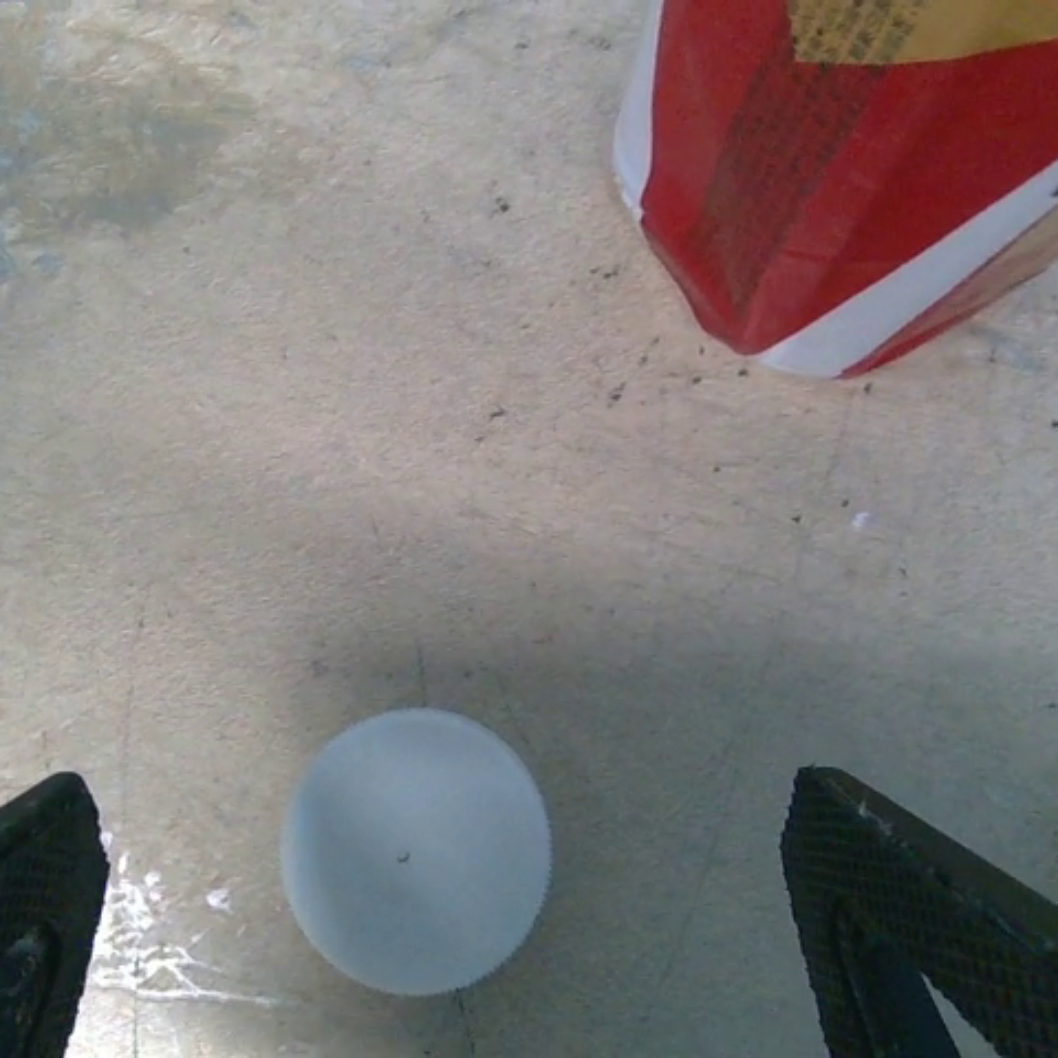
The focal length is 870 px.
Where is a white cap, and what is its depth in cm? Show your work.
Location: (415, 851)
Edges: (319, 754), (514, 949)
Size in the image = sqrt((514 - 319)**2 + (949 - 754)**2) = 276 px
True size ~ 3.9 cm
Distance = focal length * true size / size in the image = 870 * 3.9 / 276 = 12.3 cm
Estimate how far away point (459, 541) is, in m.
0.145
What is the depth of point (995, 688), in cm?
13.6
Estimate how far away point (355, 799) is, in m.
0.128
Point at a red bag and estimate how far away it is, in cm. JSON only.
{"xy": [871, 179], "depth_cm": 9.9}
